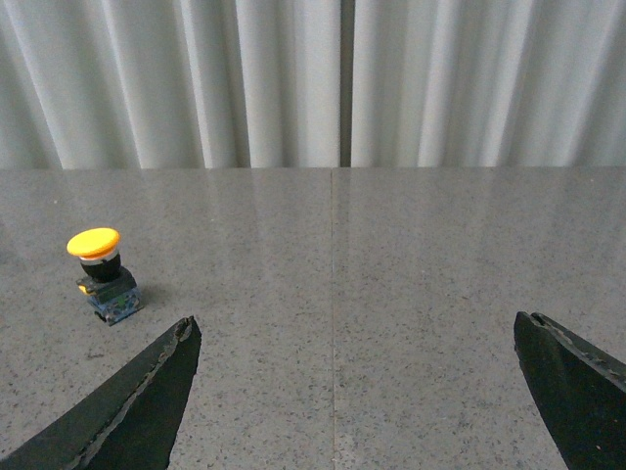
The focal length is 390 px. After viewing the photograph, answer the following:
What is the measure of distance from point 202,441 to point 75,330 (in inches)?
6.61

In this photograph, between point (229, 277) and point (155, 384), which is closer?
point (155, 384)

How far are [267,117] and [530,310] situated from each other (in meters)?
0.50

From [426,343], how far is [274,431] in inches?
5.66

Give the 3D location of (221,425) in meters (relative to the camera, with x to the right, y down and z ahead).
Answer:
(-0.061, 0.124, 0.259)

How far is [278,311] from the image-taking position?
35.7 cm

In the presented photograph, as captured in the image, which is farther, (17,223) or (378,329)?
(17,223)

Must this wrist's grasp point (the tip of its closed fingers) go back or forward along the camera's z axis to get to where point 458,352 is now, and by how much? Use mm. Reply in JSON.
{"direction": "forward", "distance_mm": 214}

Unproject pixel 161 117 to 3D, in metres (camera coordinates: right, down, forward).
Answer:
(-0.263, -0.211, 0.673)

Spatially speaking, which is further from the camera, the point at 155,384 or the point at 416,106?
the point at 416,106

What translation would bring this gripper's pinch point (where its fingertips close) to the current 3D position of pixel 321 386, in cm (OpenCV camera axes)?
(-0.2, 8.5, 18.6)

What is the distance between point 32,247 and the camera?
0.46m

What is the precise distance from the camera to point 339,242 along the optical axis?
0.46m

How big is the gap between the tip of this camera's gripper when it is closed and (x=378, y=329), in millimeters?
248

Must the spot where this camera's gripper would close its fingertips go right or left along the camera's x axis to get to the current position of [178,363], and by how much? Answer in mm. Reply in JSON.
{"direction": "left", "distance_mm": 38}

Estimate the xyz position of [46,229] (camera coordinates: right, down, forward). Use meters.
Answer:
(-0.339, -0.013, 0.490)

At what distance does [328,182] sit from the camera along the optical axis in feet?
2.05

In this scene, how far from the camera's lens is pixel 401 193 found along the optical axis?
0.59 metres

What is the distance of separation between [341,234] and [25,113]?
61.7 centimetres

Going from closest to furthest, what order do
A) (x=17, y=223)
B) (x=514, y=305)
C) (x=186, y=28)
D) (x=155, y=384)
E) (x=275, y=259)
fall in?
1. (x=155, y=384)
2. (x=514, y=305)
3. (x=275, y=259)
4. (x=17, y=223)
5. (x=186, y=28)

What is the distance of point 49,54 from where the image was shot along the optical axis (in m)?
0.60

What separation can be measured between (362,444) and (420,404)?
0.171 feet

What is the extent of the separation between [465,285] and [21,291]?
17.45 inches

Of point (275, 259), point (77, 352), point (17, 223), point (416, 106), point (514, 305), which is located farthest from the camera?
point (416, 106)

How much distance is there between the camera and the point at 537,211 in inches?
21.15

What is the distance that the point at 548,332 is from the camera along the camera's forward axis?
8.7cm

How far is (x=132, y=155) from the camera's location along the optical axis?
0.72m
